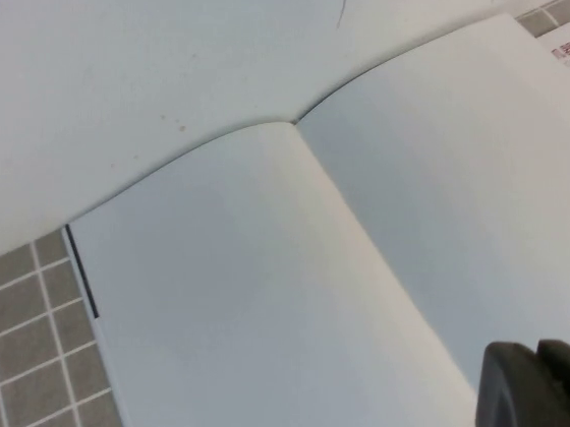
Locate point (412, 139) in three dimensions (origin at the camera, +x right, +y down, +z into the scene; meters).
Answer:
(0.105, -0.061, 0.508)

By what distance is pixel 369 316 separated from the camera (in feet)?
1.403

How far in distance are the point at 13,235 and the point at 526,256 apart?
15.22 inches

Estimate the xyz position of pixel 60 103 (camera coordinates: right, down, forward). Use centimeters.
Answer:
(-14.8, -7.3, 41.1)

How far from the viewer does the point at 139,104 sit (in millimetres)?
444

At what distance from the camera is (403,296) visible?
0.437 metres

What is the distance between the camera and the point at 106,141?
45.7 centimetres

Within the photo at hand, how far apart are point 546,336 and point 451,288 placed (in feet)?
0.219

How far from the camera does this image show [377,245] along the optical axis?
0.465 m

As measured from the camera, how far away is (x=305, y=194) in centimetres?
49.3

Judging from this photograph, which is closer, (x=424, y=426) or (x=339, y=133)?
(x=424, y=426)

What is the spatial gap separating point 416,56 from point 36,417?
1.397ft

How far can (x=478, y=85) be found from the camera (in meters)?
0.533

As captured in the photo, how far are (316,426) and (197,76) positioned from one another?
257mm

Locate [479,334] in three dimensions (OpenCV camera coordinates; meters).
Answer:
(0.129, 0.081, 0.406)

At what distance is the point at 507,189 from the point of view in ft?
1.521

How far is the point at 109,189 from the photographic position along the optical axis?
0.499 metres

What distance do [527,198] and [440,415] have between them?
0.176 metres

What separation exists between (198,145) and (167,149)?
0.031 meters

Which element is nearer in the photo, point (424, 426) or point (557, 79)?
point (424, 426)
